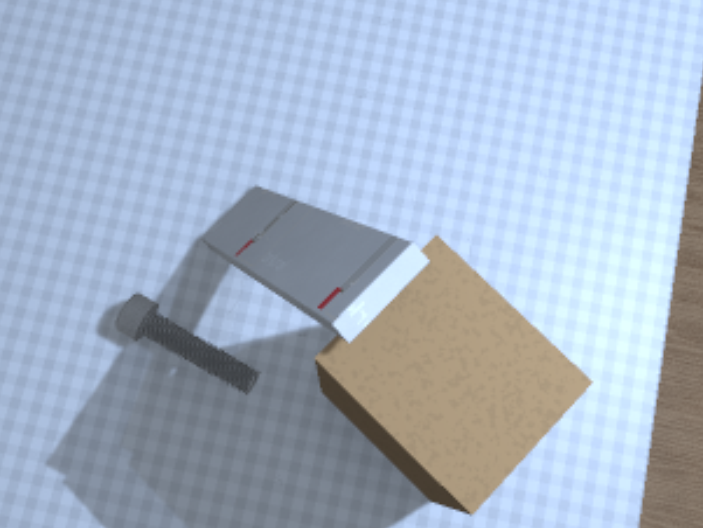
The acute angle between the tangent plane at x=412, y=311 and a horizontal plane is 0 degrees.
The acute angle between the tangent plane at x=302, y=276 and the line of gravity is 30 degrees.
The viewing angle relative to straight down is 11 degrees.
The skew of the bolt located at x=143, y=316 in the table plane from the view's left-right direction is 29 degrees.
